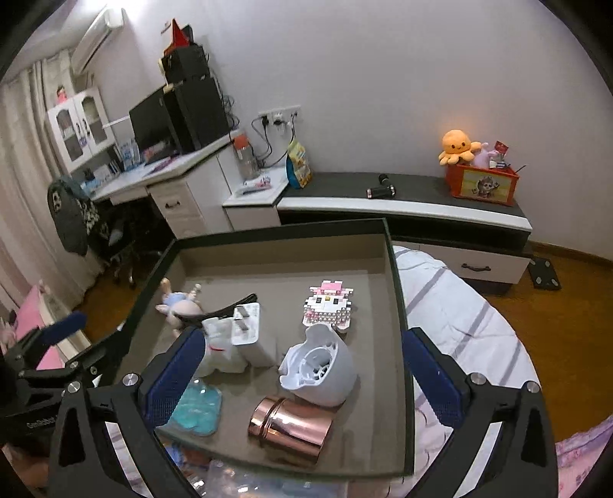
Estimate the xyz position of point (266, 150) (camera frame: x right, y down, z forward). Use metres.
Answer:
(-0.202, -0.642, 1.233)

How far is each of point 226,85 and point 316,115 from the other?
1.821 ft

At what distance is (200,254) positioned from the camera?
0.305 m

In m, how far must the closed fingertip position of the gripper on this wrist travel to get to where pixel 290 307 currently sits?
0.121

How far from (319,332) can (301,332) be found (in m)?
0.061

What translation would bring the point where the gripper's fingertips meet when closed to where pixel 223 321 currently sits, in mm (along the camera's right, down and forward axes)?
(-68, 13, 59)

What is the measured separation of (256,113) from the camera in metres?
1.095

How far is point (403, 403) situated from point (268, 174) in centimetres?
127.6

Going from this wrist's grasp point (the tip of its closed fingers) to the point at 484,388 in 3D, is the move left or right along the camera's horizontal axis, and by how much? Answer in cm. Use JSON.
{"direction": "right", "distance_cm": 6.1}

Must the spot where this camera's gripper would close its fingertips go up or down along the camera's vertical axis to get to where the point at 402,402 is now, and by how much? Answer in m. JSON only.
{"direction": "down", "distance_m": 0.060}

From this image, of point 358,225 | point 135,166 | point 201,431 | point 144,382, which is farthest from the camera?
point 135,166

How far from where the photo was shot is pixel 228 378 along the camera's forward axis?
7.82 inches

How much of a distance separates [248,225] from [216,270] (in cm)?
90.5

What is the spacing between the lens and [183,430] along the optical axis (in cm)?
16.0

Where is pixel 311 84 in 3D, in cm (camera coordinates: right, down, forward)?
(4.7, -85.7, 90.3)

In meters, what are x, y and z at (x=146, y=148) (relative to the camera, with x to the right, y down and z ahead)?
(-1.094, -0.805, 1.255)

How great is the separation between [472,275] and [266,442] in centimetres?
112.9

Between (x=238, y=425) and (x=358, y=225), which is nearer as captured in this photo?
(x=238, y=425)

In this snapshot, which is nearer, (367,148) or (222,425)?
(222,425)

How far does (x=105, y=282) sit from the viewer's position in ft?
5.467

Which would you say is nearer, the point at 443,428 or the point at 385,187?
the point at 443,428

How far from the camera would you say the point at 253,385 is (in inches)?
7.52

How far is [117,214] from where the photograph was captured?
1.335m

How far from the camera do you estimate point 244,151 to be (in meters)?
1.153

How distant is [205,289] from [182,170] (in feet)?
2.658

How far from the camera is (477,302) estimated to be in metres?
0.198

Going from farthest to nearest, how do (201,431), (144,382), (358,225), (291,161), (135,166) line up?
(135,166) → (291,161) → (358,225) → (201,431) → (144,382)
